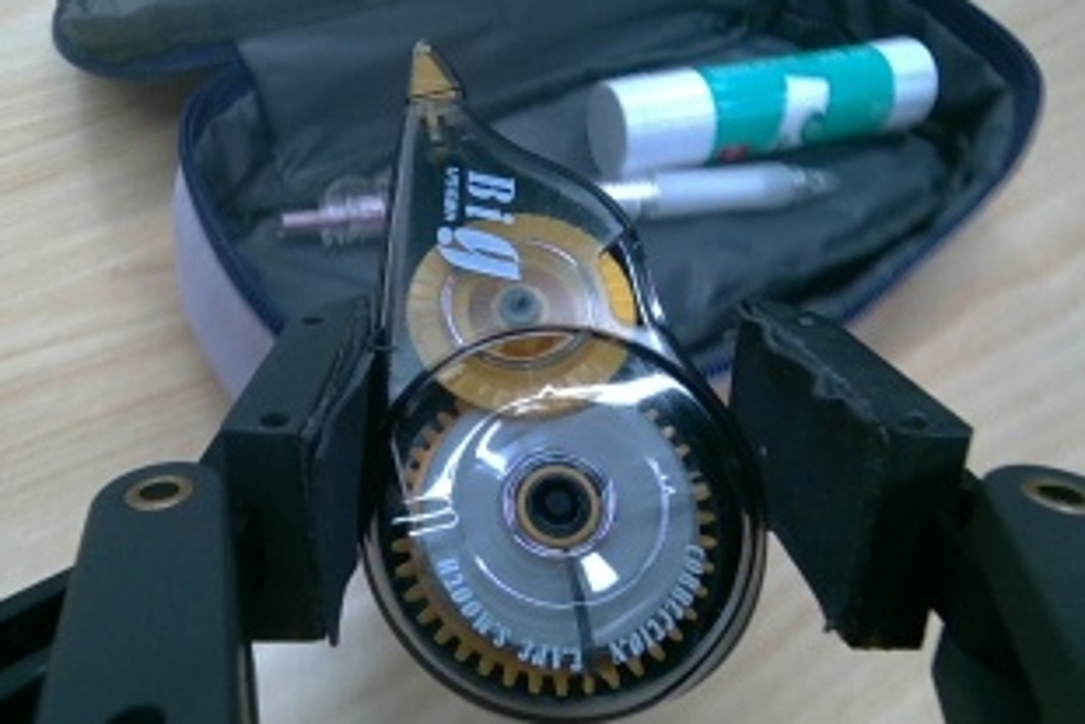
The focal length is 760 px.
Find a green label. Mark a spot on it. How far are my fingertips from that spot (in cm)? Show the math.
Where the fingertips would meet: at (547, 360), depth ≈ 11.2 cm
Green label: at (761, 96), depth ≈ 19.9 cm
Ahead = object depth - fingertip depth = 19.9 - 11.2 = 8.7 cm
Right of the fingertips ≈ 6.4 cm
Down from the fingertips ≈ -6.8 cm
Straight-line distance = √(ahead² + right² + down²) = √(8.7² + 6.4² + (-6.8)²) = 12.8 cm
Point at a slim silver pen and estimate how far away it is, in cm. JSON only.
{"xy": [708, 194], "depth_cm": 19.7}
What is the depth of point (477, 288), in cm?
10.8
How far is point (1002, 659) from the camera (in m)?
0.06
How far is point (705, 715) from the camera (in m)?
0.15
